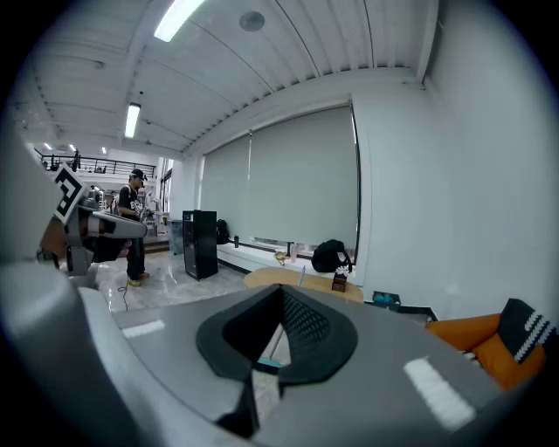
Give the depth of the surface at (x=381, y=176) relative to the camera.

1.09 m

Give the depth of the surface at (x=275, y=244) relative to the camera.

2.12 m

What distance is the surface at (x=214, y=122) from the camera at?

2.24 m

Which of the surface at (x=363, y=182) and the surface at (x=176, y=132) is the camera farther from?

the surface at (x=176, y=132)

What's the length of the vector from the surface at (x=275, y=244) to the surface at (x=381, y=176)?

1.71 m

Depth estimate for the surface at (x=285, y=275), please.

1.20 m

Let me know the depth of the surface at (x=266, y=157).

2.03 m

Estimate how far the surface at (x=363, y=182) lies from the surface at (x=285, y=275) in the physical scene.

1.21 m

